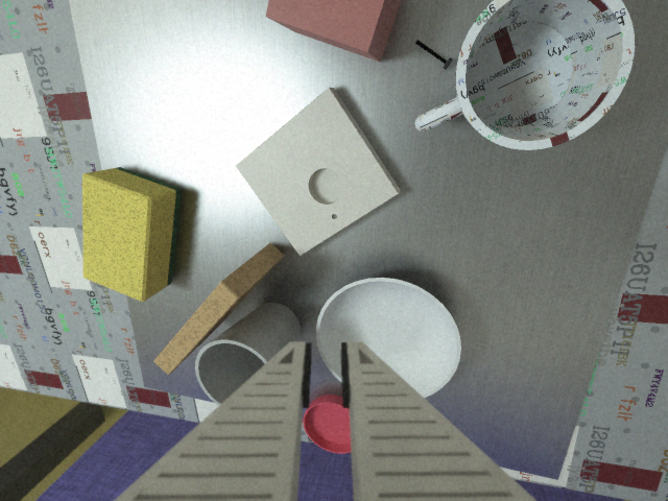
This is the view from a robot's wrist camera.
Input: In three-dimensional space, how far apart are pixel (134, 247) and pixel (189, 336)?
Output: roughly 3.9 inches
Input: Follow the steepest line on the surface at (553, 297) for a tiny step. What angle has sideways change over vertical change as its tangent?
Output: roughly 90°
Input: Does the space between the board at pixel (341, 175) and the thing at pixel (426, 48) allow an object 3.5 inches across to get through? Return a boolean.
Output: false
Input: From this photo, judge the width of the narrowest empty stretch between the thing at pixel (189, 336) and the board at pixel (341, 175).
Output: roughly 0.8 inches
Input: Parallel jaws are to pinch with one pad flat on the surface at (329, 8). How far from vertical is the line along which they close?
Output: roughly 0°
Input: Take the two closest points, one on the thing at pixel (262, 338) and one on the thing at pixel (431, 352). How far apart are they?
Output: roughly 0.9 inches
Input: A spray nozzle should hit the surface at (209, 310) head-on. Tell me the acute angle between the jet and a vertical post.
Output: roughly 0°
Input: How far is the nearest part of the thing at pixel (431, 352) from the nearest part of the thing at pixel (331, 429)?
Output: roughly 1.6 inches
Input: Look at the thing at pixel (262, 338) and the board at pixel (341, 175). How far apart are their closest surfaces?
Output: roughly 2.3 inches
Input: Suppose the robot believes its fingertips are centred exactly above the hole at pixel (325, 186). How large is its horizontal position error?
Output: roughly 2.1 inches
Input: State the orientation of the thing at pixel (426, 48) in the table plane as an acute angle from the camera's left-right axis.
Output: roughly 33°
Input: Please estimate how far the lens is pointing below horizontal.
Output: roughly 65°
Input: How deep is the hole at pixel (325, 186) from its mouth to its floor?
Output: roughly 0.3 inches
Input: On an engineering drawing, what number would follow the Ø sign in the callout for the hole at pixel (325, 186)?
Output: roughly 1.1 inches
